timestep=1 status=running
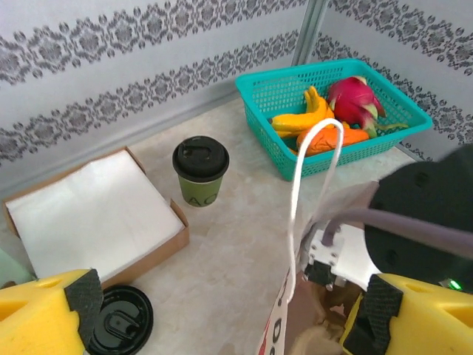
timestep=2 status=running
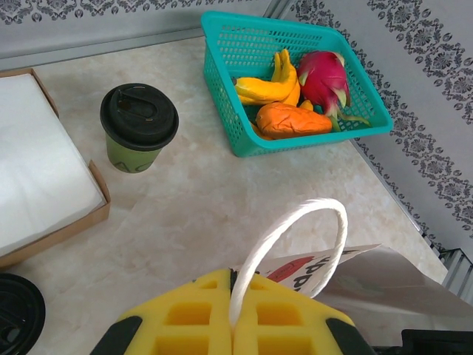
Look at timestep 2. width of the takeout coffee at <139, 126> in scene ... 8.5 cm.
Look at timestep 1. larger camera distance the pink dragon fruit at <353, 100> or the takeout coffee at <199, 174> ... The pink dragon fruit.
